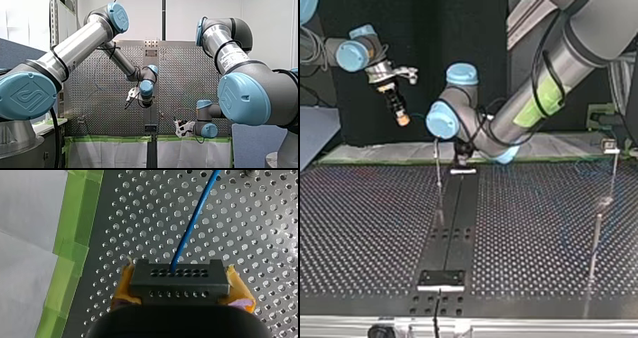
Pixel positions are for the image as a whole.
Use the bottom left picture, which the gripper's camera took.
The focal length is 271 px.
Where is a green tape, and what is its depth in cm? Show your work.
Position in the image: (79, 189)
Edge pixels: (58, 226), (91, 233)
Size in pixels = sqrt((91 - 58)^2 + (233 - 226)^2) = 34 px
Real size ≈ 5.0 cm
Depth = focal length * real size / size in pixels = 271 * 5.0 / 34 = 39.9 cm
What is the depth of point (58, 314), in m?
0.407
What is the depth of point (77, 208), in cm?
38.9
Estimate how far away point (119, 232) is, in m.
0.385
